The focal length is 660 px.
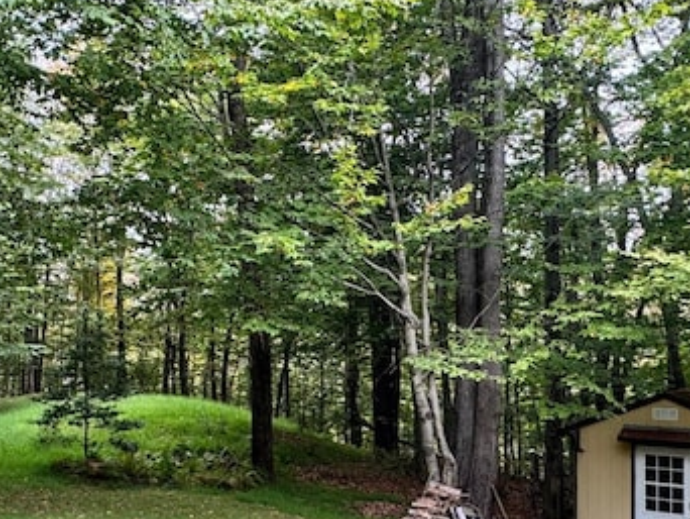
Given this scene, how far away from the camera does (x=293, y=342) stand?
17.3 meters

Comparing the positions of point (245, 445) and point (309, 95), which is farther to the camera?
point (245, 445)

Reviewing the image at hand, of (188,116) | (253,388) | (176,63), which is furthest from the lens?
(253,388)

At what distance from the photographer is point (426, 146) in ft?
35.9

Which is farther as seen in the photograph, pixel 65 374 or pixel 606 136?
pixel 606 136

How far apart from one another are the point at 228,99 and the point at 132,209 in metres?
2.69

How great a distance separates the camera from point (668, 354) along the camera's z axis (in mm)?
12870

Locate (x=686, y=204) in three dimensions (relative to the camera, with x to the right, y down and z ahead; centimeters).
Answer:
(511, -75, 1090)

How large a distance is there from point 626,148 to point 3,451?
1220 centimetres

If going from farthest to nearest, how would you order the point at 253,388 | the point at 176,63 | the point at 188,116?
the point at 253,388
the point at 188,116
the point at 176,63

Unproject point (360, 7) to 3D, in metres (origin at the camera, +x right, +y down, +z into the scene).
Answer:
(0.11, -2.52, 7.18)

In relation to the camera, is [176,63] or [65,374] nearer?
[176,63]

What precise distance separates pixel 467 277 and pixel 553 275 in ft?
8.03

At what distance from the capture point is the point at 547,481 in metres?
12.6

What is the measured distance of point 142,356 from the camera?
1004 inches

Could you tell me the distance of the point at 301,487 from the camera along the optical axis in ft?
39.0

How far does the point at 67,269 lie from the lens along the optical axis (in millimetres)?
21123

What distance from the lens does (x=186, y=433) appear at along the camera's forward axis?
563 inches

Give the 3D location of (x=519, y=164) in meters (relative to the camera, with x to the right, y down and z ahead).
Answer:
(3.21, -1.70, 13.25)

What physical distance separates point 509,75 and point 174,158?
17.5ft

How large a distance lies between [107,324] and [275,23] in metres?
8.28

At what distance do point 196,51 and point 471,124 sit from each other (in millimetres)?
3771

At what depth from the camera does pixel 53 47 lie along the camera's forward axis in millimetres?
7919
